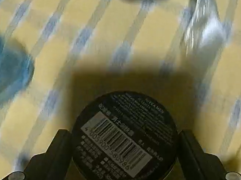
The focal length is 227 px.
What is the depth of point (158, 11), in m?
0.147
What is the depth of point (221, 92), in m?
0.134
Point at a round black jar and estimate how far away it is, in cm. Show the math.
Position in the image: (124, 143)
Endpoints: (71, 142), (178, 142)
Span in the image = 178 - 71 = 107 px
True span ≈ 5.0 cm
Distance = focal length × true span / span in the image = 227 × 5.0 / 107 = 10.6 cm
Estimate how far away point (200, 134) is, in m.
0.129
